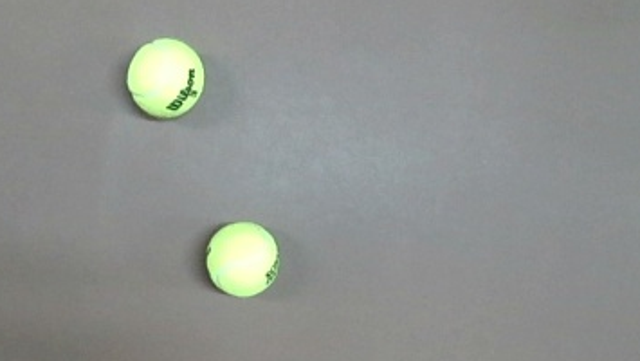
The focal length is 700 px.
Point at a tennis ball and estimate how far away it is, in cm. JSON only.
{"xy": [240, 249], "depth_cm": 61.7}
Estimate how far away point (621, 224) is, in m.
0.725
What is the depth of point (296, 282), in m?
0.686
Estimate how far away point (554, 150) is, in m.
0.710
